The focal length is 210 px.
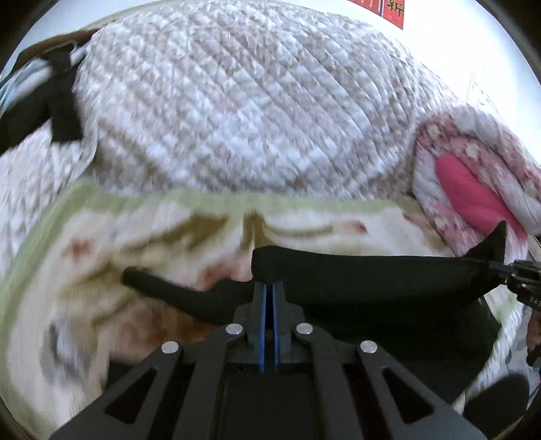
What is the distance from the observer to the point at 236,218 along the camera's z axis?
13.98 inches

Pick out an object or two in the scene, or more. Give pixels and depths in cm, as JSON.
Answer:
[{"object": "quilted white-and-beige cover", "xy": [237, 101], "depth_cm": 36.2}, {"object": "floral sheet", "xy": [101, 237], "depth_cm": 24.0}]

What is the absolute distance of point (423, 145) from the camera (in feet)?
1.426

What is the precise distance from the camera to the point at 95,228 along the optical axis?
25.7 cm

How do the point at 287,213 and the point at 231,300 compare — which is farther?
the point at 287,213

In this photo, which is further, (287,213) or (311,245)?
(287,213)

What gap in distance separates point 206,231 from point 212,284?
0.341 feet

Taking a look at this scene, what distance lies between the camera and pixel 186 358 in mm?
64

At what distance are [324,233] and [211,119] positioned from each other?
0.308m

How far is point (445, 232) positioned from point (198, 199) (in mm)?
597

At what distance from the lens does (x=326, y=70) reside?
0.337 m

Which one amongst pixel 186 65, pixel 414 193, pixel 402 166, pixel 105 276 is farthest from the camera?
pixel 414 193

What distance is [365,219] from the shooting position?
0.417 metres

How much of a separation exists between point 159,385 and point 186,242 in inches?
10.72

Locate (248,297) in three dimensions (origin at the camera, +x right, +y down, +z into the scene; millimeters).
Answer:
(-17, 57, 177)

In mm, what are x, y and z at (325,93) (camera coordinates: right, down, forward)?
(126, -302, 367)

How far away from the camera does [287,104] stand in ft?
1.254

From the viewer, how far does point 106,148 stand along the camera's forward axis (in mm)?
306
